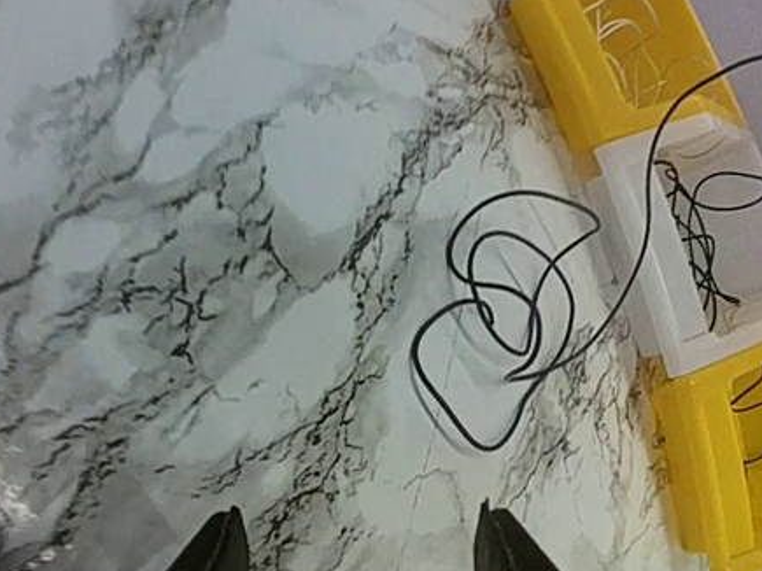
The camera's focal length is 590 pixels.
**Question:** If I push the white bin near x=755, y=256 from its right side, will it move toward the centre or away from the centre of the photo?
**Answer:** toward the centre

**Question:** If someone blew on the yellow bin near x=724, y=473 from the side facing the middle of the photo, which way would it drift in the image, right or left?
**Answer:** right

